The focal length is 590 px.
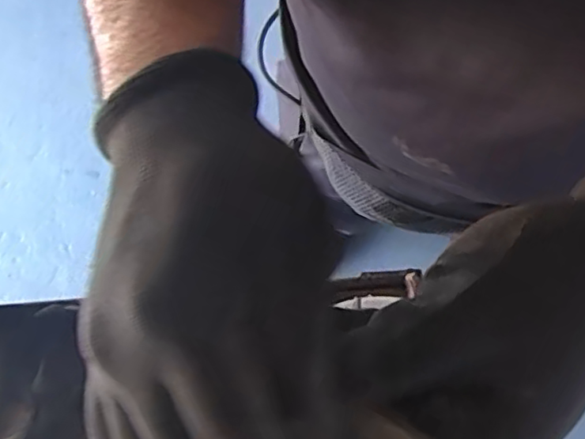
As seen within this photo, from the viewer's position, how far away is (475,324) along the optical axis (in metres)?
0.16

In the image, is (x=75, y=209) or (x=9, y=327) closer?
(x=9, y=327)

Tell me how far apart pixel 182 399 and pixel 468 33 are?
19.3cm

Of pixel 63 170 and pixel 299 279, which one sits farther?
pixel 63 170

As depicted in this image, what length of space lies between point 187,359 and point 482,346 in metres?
0.08

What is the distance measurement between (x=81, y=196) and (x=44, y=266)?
173 millimetres

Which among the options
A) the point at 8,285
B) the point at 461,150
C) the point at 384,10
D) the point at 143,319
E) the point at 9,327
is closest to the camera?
the point at 143,319

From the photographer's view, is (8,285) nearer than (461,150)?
No

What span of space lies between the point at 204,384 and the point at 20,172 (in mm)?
1427

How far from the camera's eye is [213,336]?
0.547 ft

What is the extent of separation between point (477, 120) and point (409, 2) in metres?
0.07

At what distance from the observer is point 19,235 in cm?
143.5

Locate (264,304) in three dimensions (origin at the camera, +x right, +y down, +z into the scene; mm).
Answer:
(-7, 24, 173)

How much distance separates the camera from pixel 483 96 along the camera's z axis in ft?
0.93

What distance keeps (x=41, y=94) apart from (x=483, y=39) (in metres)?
1.48

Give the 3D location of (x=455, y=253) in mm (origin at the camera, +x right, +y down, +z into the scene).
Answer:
(50, 10, 175)

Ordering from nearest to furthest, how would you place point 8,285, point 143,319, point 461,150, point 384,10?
point 143,319
point 384,10
point 461,150
point 8,285

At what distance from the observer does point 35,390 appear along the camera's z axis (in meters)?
0.48

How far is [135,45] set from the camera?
0.740ft

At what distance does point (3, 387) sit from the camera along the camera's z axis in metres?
0.50

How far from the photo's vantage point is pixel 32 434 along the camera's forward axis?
500 mm

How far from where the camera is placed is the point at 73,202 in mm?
1446

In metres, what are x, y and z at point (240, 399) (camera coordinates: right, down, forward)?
(-0.013, 0.049, 0.164)
